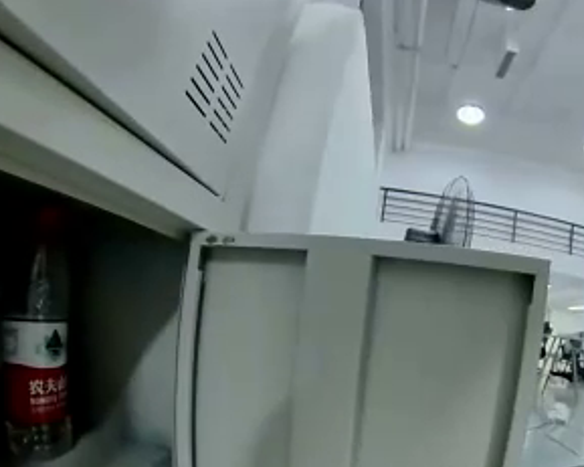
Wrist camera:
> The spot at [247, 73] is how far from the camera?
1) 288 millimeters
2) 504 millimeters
1
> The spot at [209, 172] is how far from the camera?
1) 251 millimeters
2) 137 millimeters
1
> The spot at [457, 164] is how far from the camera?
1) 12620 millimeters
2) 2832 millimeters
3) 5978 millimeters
3
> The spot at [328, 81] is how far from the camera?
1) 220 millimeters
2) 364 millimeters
2
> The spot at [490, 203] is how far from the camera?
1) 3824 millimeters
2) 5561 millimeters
2
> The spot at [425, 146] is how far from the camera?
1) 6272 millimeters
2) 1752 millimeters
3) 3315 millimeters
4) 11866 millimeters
1
